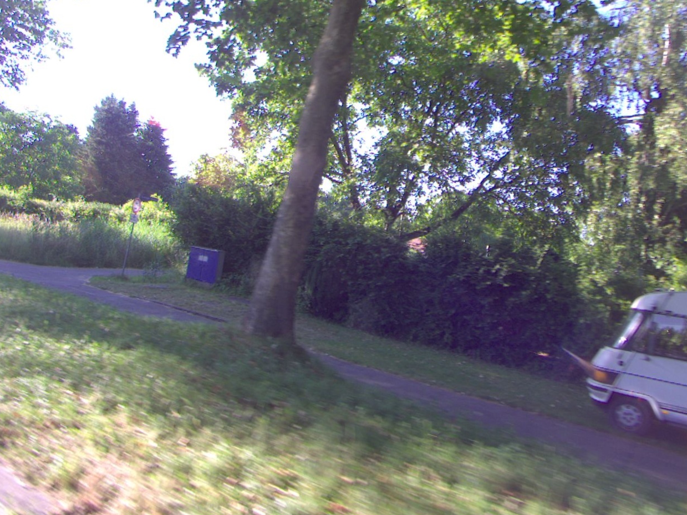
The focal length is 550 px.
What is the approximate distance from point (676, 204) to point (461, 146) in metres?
9.98

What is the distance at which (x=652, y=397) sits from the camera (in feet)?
29.4

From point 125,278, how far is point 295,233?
645 inches

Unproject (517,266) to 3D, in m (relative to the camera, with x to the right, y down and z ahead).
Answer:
(4.67, 0.24, 14.43)

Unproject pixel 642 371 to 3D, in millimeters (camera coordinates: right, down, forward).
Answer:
(5100, 1871, 9120)

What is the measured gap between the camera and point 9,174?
47478 millimetres

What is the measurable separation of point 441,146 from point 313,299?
6.47 metres

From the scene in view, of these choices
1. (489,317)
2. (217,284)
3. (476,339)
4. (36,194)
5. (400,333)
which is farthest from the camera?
(36,194)

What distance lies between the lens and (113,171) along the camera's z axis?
67.0 metres

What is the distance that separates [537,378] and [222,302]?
9.20 m

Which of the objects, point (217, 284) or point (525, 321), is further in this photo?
point (217, 284)

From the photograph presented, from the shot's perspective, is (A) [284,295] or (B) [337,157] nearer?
(A) [284,295]

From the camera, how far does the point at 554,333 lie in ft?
45.2

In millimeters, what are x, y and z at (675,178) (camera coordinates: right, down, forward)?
(8737, -1997, 13987)

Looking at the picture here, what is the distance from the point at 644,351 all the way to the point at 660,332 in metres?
0.43

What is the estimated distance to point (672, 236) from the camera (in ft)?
40.0

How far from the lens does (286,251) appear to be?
708 centimetres

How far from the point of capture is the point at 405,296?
16722 millimetres

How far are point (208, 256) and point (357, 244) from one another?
567 cm

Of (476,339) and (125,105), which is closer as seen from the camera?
(476,339)

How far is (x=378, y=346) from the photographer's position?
47.6 feet

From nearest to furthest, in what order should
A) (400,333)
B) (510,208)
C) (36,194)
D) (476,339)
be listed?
(476,339), (400,333), (510,208), (36,194)

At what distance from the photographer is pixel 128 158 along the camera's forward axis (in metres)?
68.9
